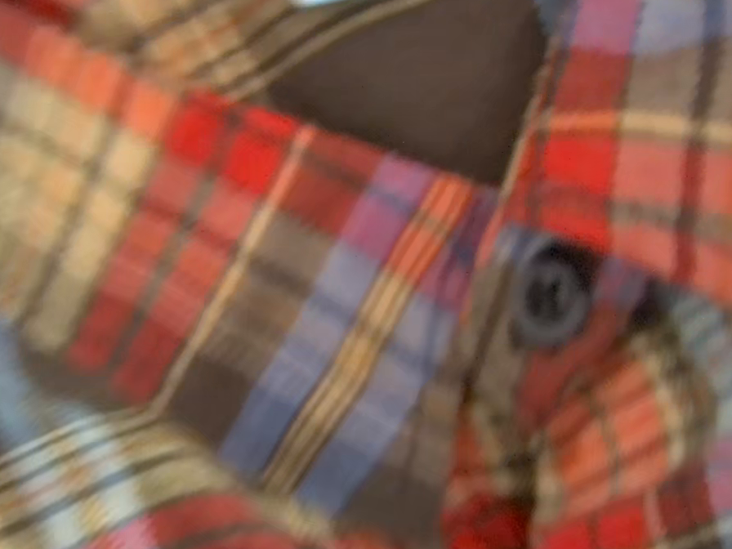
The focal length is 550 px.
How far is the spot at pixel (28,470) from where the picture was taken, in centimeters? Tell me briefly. 10.3 centimeters.
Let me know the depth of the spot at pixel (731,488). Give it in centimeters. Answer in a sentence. I'd say 10.1 centimeters.
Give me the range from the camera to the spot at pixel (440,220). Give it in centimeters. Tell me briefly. 8.9 centimeters.
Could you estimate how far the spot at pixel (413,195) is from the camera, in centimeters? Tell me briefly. Somewhere near 8.8 centimeters.
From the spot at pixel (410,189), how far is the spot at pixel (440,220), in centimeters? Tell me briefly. 0.6 centimeters
